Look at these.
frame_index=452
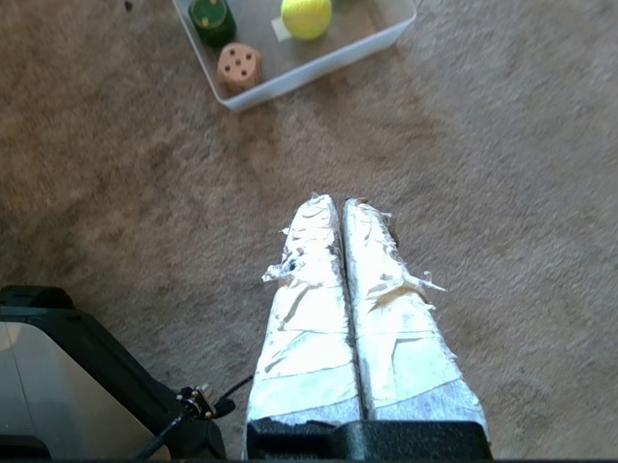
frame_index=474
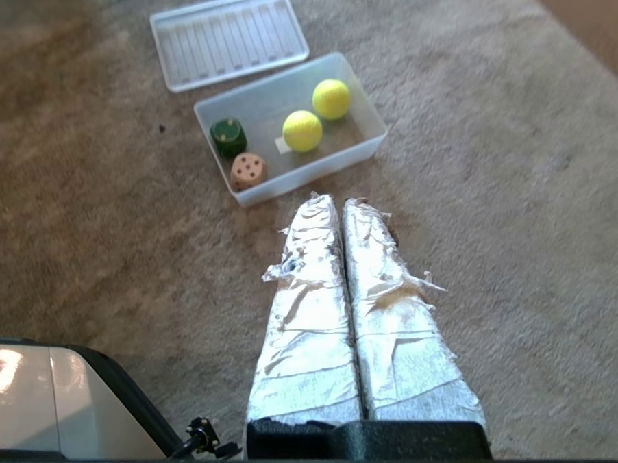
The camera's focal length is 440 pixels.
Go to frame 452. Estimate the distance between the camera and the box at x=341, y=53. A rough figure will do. 55cm
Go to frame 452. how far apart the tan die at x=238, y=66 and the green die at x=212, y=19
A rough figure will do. 7cm
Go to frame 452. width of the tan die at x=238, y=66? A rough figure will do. 6cm
